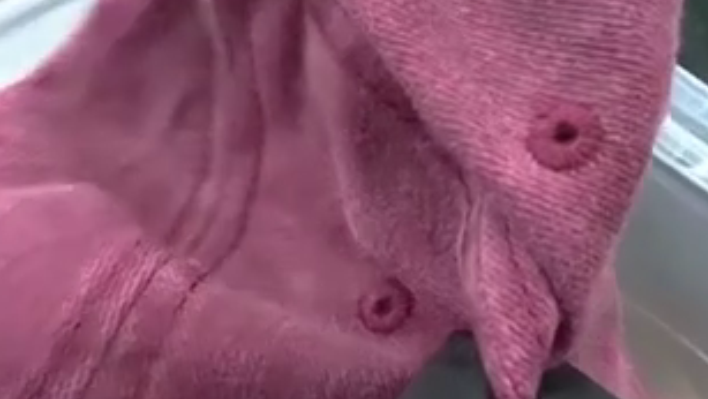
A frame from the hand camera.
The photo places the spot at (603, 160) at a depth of 9.1cm.
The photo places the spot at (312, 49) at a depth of 12.9cm.
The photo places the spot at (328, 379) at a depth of 11.1cm.
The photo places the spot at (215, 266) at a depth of 12.6cm.
